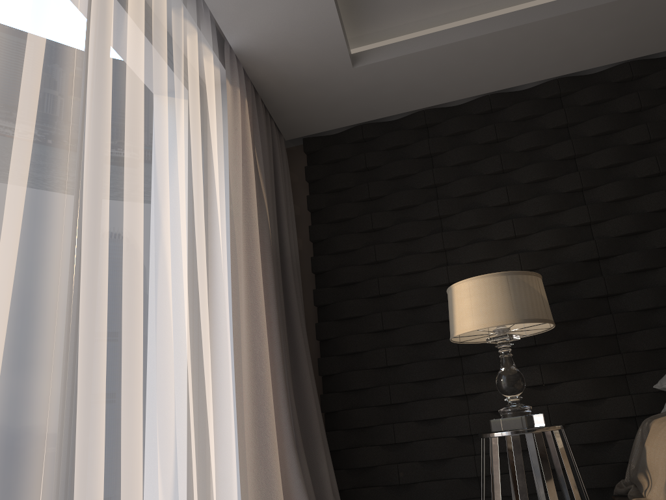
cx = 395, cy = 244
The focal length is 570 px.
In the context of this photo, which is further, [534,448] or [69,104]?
[534,448]

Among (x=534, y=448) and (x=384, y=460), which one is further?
(x=384, y=460)

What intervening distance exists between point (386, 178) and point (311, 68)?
79 cm

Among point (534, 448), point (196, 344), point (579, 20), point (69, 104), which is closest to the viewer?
point (69, 104)

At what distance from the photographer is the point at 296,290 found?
3.26 metres

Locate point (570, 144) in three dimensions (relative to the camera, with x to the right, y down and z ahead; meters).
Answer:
(0.98, -0.56, 3.19)

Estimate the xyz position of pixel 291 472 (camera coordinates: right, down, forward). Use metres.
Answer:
(-0.44, 0.96, 2.42)

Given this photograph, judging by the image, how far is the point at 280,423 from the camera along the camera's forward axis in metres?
2.47

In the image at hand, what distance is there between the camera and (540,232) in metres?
3.10

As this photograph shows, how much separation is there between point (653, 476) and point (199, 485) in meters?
1.66

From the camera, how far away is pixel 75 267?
1.37 meters

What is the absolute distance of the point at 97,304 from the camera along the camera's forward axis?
4.51ft

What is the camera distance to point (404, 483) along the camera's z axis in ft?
9.57

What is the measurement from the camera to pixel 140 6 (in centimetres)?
184

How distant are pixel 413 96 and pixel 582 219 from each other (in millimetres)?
1192

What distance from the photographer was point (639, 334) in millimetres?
2849

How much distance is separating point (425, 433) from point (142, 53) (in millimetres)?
2200

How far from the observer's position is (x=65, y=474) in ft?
4.08

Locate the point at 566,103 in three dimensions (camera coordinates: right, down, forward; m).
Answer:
(0.99, -0.82, 3.31)

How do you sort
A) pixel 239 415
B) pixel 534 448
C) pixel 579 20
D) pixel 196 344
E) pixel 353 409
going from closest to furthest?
pixel 196 344 < pixel 239 415 < pixel 534 448 < pixel 579 20 < pixel 353 409

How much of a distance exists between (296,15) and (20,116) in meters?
1.64

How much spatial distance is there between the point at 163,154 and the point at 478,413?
1.96m

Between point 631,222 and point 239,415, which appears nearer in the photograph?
point 239,415
